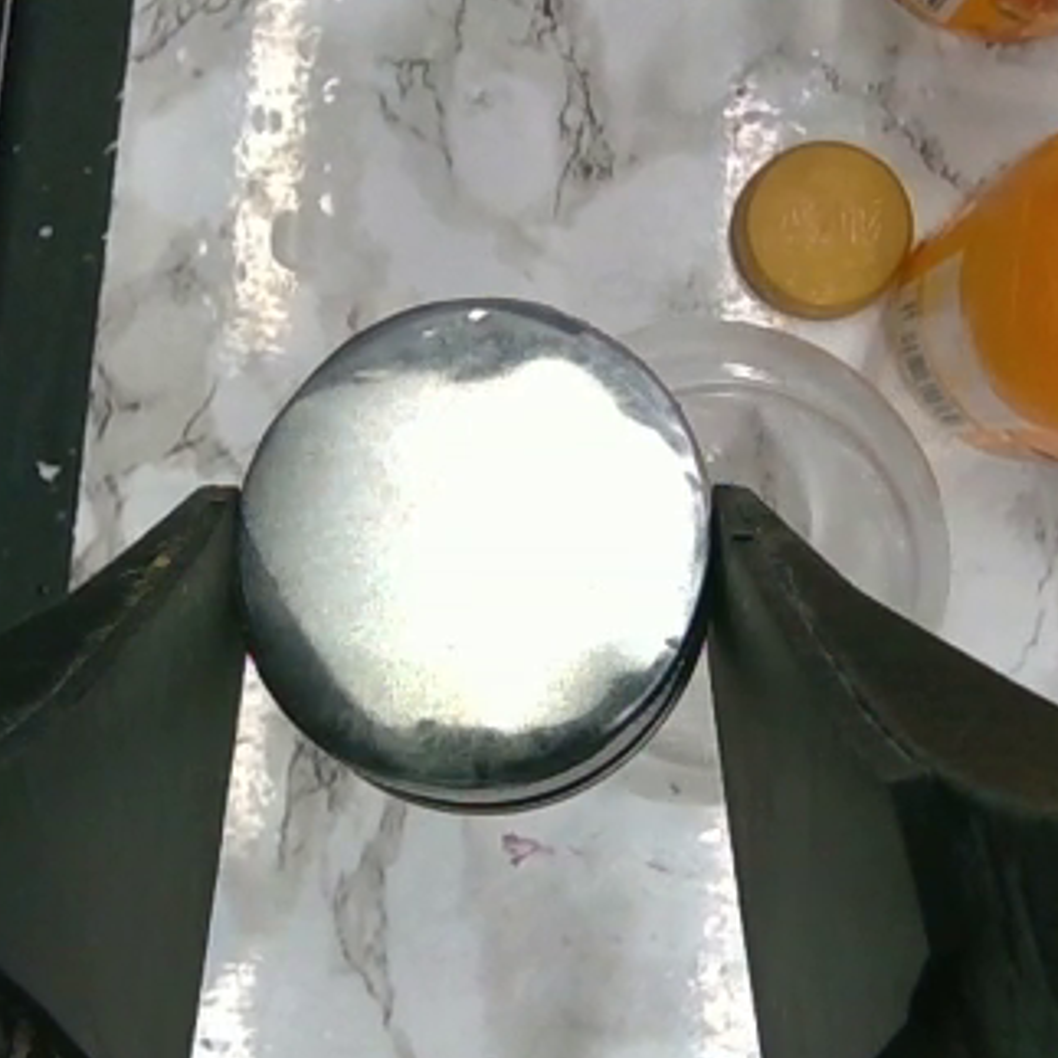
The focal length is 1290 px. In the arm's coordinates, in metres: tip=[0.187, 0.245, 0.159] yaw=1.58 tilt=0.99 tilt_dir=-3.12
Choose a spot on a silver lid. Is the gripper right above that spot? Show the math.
Silver lid: at (476, 492)
Going straight down, the gripper lands at: (480, 520)
Offset right in the picture ~ 0.000 m
Offset up in the picture ~ 0.003 m
Picture right, in the arm's axes = (cos(yaw), sin(yaw)) = (cos(1.58), sin(1.58)) = (-0.009, 1.000)
Picture up, in the arm's axes = (-sin(yaw), cos(yaw)) = (-1.000, -0.009)
Move = offset right * picture right + offset up * picture up = 0.000 * (-0.009, 1.000) + 0.003 * (-1.000, -0.009) = (-0.003, 0.000) m
Target = tip + move = (0.187, 0.245) + (-0.003, 0.000) = (0.184, 0.245) m
Length of the move = sqrt((-0.003)**2 + 0.000**2) = 0.003 m
Lined up (within 0.02 m)? 0.003 < 0.02, so yes
